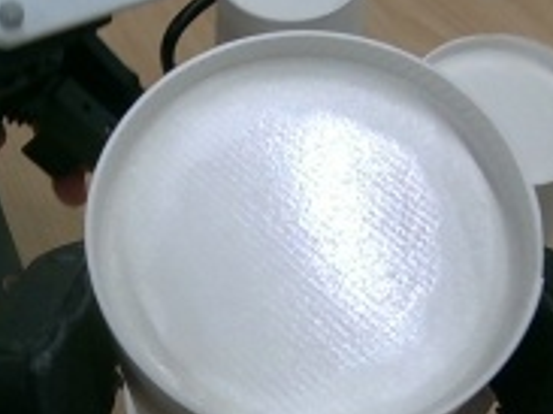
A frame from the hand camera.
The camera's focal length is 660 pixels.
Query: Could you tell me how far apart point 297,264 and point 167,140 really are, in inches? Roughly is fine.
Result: 1 in.
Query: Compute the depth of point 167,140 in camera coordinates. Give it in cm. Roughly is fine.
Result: 9 cm.
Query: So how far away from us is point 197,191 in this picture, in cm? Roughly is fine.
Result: 9 cm.
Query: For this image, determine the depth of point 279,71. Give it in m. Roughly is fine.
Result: 0.09 m.
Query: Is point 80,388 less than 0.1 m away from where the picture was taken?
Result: Yes.
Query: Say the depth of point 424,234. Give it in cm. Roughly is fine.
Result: 8 cm.
